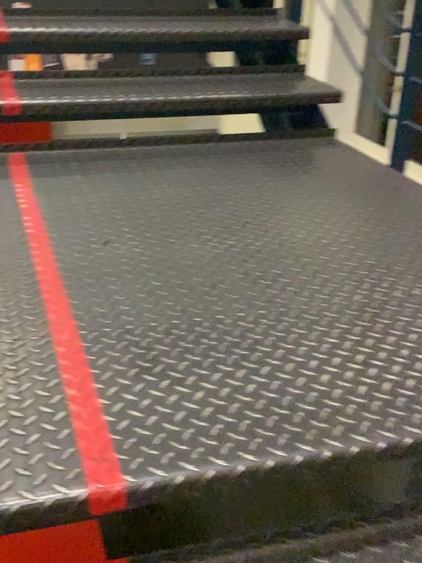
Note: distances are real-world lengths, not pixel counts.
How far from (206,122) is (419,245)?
1008mm

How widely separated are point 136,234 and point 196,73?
109 centimetres

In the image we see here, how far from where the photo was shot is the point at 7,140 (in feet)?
7.46

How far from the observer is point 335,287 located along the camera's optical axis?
155cm

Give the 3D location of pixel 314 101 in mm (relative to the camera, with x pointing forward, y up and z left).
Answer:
(2624, 639, -370)

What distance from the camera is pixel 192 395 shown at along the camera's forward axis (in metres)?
1.18

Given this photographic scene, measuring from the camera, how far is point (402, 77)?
7.60ft

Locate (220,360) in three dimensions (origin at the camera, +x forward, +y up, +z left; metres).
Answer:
(1.28, -0.13, -0.02)

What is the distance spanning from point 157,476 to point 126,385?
0.21 metres

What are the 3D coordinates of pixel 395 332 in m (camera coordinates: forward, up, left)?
(1.40, -0.09, -0.34)

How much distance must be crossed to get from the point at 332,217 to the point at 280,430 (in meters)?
0.90

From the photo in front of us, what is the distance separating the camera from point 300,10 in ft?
9.52

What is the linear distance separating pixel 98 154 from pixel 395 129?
960 millimetres

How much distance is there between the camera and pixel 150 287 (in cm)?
150

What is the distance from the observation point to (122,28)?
8.97 ft

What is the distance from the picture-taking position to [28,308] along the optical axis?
1395mm

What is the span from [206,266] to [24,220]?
19.1 inches

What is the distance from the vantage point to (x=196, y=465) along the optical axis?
1040mm
